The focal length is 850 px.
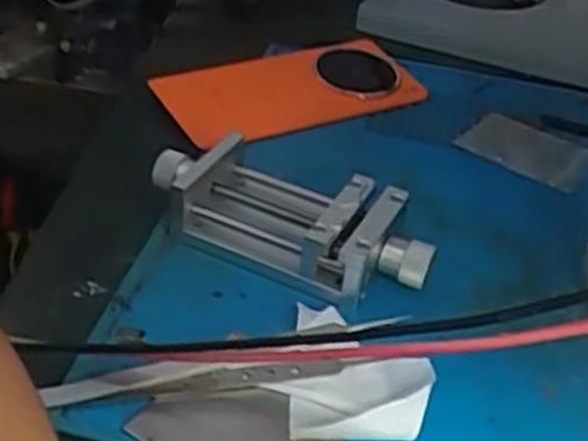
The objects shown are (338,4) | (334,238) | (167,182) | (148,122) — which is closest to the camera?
(334,238)

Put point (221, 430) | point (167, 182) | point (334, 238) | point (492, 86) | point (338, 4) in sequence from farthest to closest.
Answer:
point (338, 4)
point (492, 86)
point (167, 182)
point (334, 238)
point (221, 430)

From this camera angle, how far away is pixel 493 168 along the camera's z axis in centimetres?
47.8

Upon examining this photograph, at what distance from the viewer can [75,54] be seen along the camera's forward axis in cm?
104.1

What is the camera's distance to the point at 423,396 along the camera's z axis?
0.323 meters

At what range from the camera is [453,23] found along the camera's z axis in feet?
1.733

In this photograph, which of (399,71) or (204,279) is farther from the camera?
(399,71)

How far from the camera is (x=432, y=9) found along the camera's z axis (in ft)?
1.708

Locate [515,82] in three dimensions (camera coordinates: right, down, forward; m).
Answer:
(0.142, -0.089, 0.548)

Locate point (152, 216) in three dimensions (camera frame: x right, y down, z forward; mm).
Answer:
(-70, -2, 418)

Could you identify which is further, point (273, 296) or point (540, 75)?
point (540, 75)

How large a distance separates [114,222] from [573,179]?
24.9 cm

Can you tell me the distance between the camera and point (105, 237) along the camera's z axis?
0.407m

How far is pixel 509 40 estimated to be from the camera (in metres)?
0.524

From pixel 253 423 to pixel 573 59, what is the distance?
0.330 meters

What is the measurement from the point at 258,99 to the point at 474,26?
14.2 centimetres

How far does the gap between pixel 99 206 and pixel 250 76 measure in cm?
15.7

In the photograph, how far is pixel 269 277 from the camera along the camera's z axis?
38.7 cm

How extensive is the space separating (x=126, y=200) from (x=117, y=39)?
59.6 cm

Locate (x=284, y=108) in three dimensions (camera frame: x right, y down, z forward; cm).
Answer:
(-0.6, -7.2, 54.8)

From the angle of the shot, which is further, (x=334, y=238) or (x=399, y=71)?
(x=399, y=71)

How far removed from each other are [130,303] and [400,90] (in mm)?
246

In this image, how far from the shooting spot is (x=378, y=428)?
0.311m
